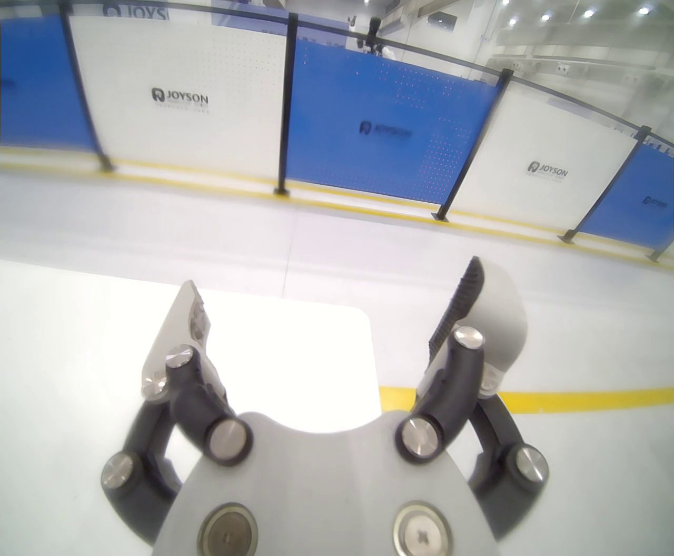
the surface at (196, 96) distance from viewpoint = 1640 millimetres
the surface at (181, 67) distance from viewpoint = 1523 millimetres
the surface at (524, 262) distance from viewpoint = 1908 millimetres
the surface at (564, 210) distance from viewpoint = 2334 millimetres
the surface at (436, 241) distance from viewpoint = 1907 millimetres
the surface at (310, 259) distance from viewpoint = 1520 millimetres
